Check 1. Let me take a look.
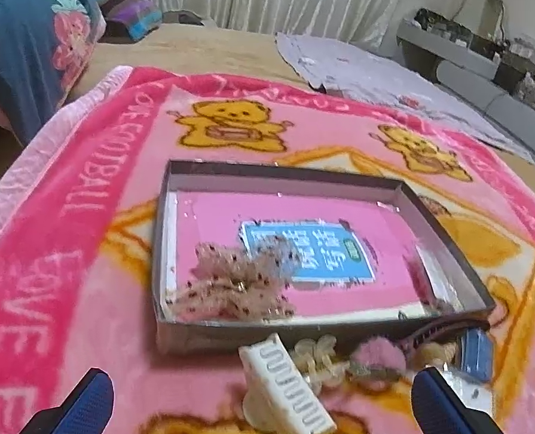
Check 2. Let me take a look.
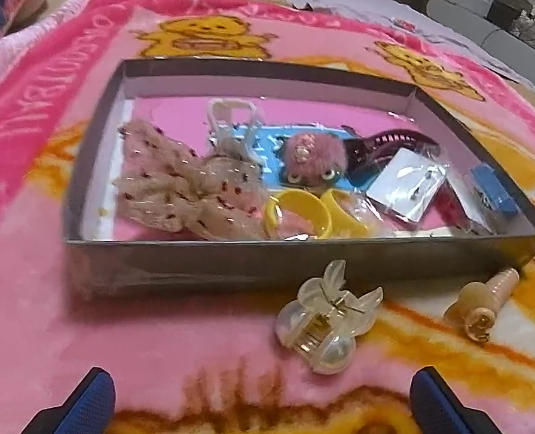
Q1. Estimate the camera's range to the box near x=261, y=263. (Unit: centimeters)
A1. Seen from the camera, the box near x=261, y=263 lies at a depth of 15.8 cm.

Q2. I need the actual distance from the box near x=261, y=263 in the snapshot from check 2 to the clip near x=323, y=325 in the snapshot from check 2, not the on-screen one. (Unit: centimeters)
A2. The 3D distance between the box near x=261, y=263 in the snapshot from check 2 and the clip near x=323, y=325 in the snapshot from check 2 comes to 3.8 cm.

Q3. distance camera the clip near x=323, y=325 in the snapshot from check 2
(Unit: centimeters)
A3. The clip near x=323, y=325 in the snapshot from check 2 has a depth from the camera of 14.8 cm.

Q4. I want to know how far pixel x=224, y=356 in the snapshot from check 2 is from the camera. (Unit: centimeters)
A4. From the lens, pixel x=224, y=356 in the snapshot from check 2 is about 14.7 cm away.

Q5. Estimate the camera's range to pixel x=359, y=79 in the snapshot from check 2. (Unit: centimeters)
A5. Measured from the camera, pixel x=359, y=79 in the snapshot from check 2 is 35.2 cm away.

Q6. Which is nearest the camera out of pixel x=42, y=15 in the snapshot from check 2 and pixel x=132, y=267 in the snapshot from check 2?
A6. Pixel x=42, y=15 in the snapshot from check 2 and pixel x=132, y=267 in the snapshot from check 2 differ in depth, and the closer of them is pixel x=132, y=267 in the snapshot from check 2.

